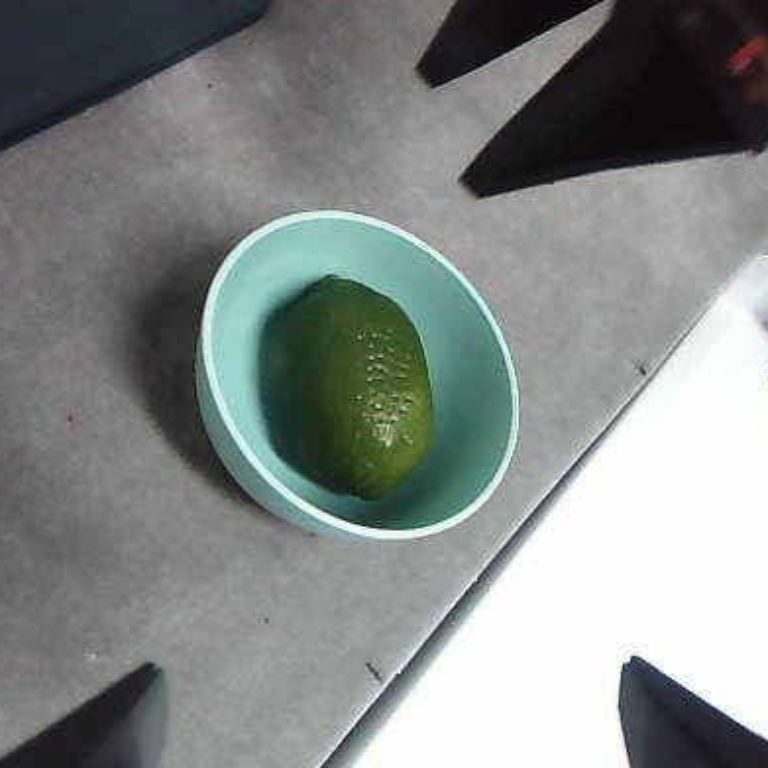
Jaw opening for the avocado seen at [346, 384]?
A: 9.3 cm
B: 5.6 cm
B: 5.6 cm
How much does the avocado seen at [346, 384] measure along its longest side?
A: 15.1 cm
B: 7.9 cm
B: 7.9 cm
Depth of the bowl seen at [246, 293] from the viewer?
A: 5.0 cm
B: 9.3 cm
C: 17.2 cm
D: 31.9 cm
D: 31.9 cm
